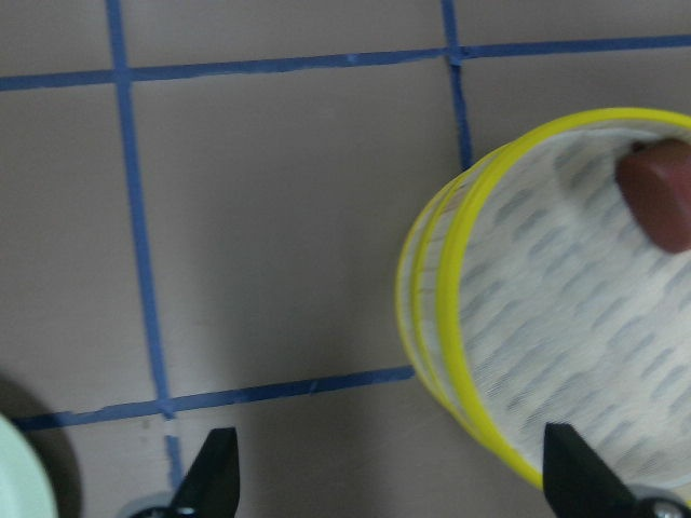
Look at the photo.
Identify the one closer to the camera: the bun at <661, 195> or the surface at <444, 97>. The bun at <661, 195>.
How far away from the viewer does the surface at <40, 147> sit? 14.9 inches.
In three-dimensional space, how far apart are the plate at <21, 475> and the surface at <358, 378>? 9.8 inches.
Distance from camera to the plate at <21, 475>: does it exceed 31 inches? No.
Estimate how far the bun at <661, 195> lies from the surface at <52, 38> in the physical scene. 17.8 inches.
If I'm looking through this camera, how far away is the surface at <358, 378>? 15.4 inches.
